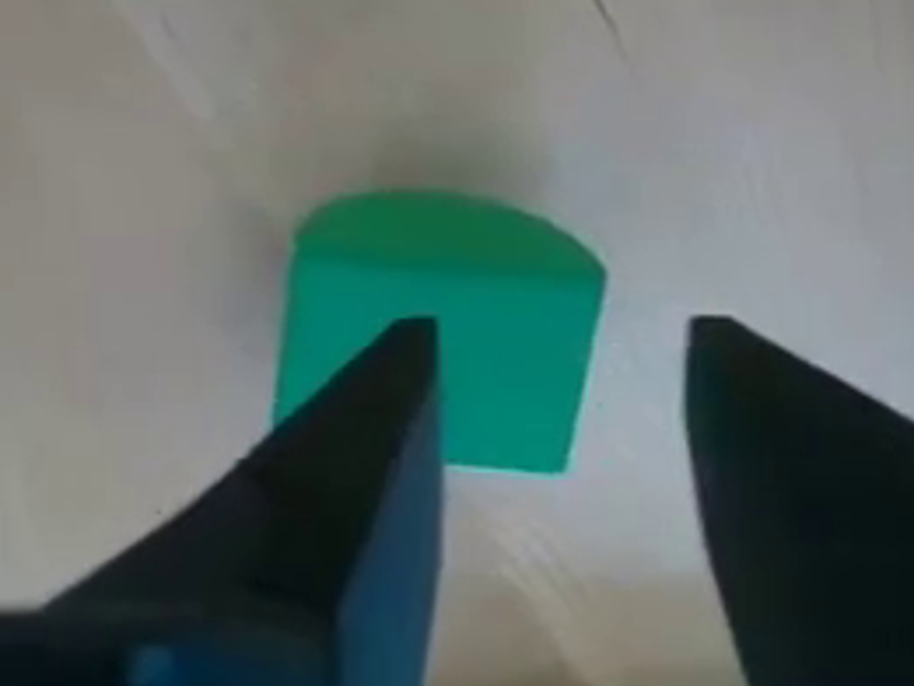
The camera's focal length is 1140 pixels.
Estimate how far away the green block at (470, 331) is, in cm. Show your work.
Real size ≈ 3.8 cm
Edge pixels: (288, 295), (590, 356)
Size in pixels = √((590 − 288)² + (356 − 295)²) = 308 px
Depth = focal length × real size / size in pixels = 1140 × 3.8 / 308 = 14.1 cm
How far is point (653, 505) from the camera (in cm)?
18.1
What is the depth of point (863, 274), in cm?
16.8
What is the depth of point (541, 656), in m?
0.190
